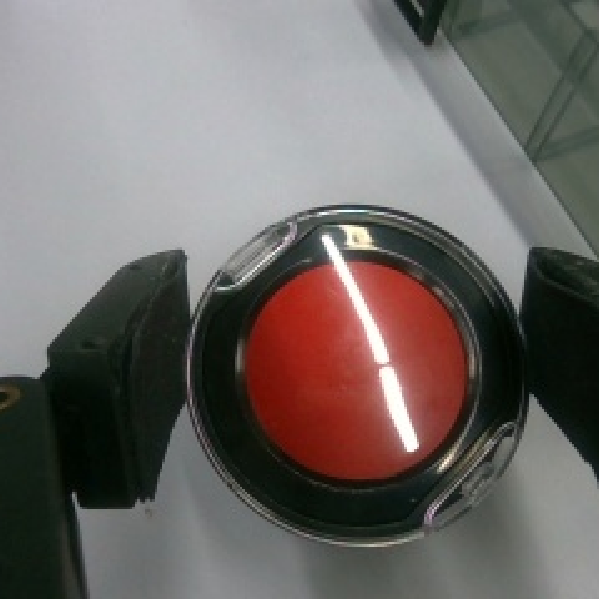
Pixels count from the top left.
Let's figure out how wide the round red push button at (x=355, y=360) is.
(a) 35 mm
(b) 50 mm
a
